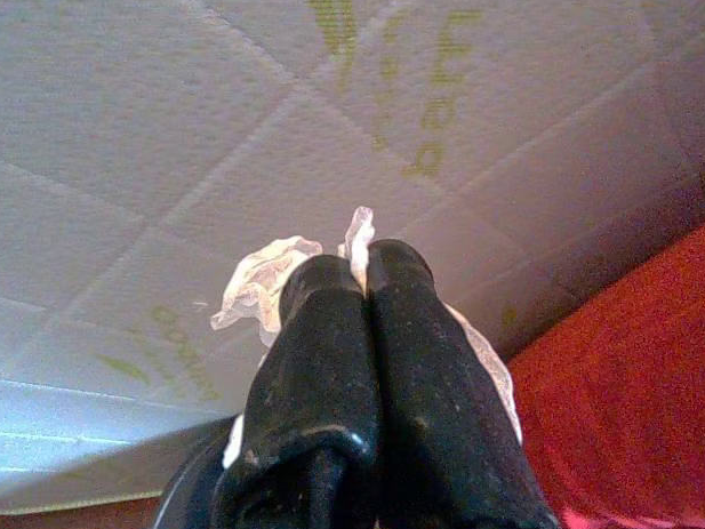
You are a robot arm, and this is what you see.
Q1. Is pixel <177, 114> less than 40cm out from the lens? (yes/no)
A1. Yes

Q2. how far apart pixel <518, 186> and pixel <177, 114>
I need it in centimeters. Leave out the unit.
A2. 17.6

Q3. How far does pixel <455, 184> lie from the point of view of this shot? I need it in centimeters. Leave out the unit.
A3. 24.2

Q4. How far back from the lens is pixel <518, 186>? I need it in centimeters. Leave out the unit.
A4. 25.3

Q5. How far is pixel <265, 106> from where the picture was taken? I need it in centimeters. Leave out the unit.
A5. 18.1

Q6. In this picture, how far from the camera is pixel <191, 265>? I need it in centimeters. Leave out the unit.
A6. 25.8

